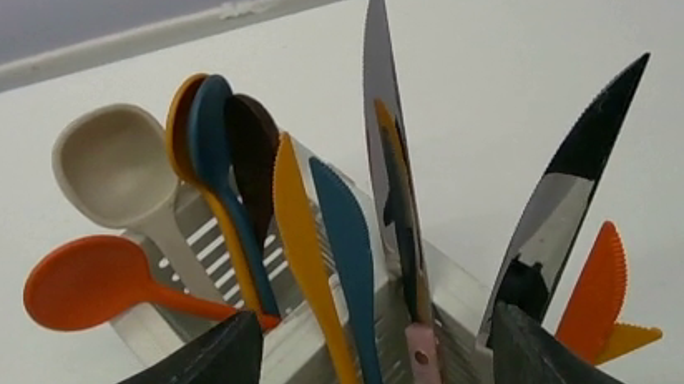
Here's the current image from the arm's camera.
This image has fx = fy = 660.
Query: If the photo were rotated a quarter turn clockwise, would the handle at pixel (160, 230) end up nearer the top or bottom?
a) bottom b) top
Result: b) top
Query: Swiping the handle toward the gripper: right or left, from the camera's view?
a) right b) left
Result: a) right
